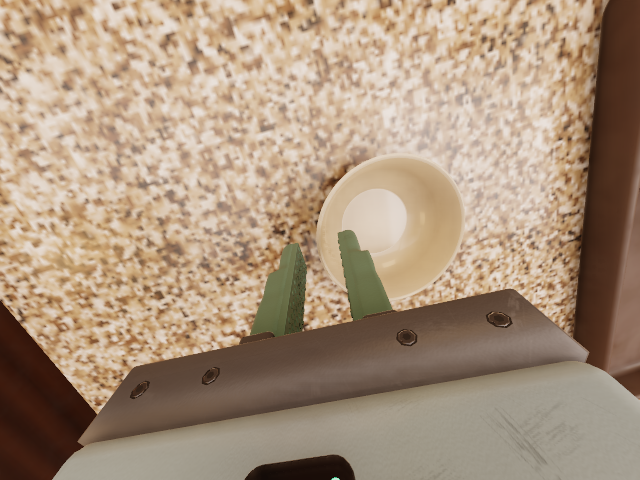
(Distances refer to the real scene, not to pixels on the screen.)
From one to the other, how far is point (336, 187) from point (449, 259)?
105 millimetres

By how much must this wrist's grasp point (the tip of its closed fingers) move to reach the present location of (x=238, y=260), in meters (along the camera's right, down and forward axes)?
(-0.073, 0.012, 0.056)

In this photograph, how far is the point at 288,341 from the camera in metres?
0.064

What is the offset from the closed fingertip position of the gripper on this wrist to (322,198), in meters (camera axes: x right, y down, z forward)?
(0.001, -0.042, 0.048)

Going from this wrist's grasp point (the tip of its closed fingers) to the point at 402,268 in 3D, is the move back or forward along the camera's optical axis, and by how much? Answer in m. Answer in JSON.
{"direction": "forward", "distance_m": 0.053}

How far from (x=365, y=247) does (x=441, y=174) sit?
0.273ft

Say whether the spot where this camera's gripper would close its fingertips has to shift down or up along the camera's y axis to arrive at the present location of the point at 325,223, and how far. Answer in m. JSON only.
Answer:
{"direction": "up", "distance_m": 0.020}

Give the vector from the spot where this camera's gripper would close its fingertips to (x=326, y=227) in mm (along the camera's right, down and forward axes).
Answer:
(4, -17, 35)

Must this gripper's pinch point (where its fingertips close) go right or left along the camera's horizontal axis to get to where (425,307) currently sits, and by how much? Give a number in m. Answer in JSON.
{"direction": "right", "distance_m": 0.027}

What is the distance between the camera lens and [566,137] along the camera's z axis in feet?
0.681

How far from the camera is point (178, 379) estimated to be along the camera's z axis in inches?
2.46

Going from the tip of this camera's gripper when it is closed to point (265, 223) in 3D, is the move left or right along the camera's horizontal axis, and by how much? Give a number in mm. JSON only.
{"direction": "left", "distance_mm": 48}

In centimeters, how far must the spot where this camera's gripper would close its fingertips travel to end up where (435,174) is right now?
9.6

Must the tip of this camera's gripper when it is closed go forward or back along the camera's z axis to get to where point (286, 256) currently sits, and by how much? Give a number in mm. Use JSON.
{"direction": "back", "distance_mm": 18}

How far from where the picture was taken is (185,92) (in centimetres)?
16.7

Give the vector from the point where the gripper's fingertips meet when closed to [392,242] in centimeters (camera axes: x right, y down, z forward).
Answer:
(6.4, -0.4, 5.9)

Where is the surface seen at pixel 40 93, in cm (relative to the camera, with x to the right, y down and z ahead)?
(-18.8, -9.9, 15.8)

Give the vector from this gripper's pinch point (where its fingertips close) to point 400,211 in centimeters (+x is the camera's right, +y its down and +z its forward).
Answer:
(6.9, -3.1, 5.1)

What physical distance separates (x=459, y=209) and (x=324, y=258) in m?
0.104

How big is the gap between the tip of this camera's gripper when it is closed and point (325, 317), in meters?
0.110
